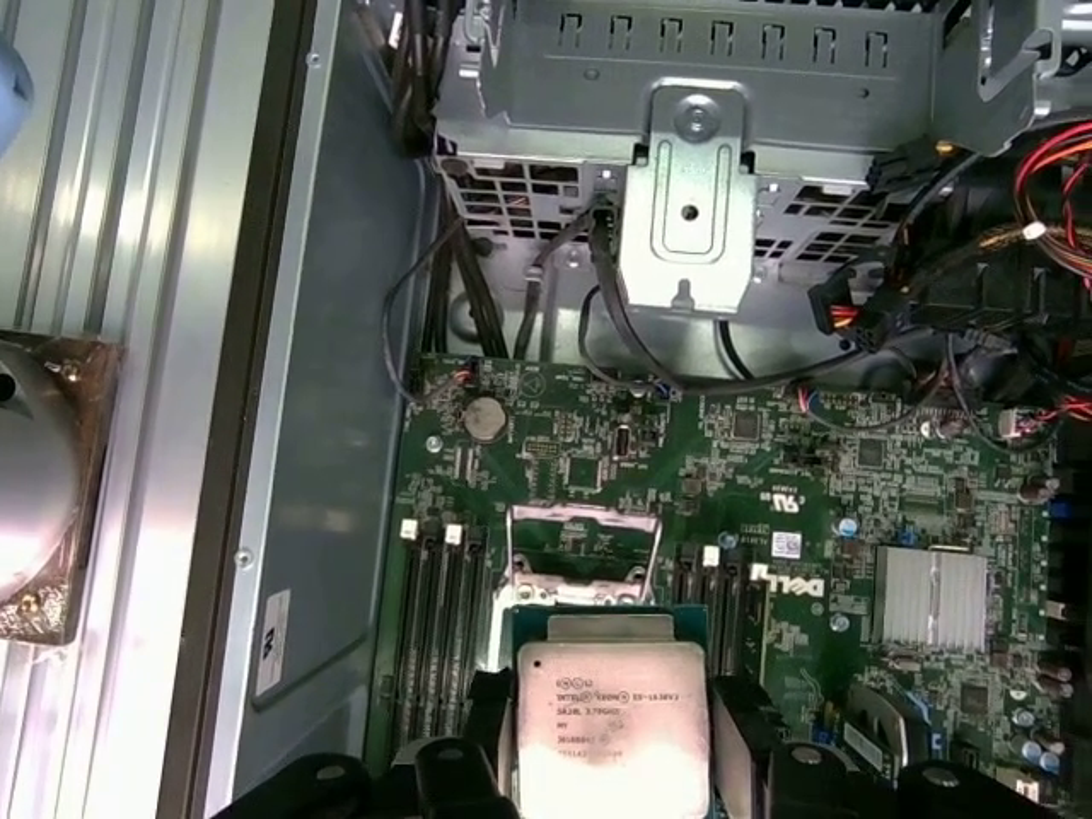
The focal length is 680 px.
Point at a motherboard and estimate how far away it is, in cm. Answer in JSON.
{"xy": [865, 567], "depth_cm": 30.8}
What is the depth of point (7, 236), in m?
0.367
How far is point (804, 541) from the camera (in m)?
0.310
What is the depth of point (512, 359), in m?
0.339
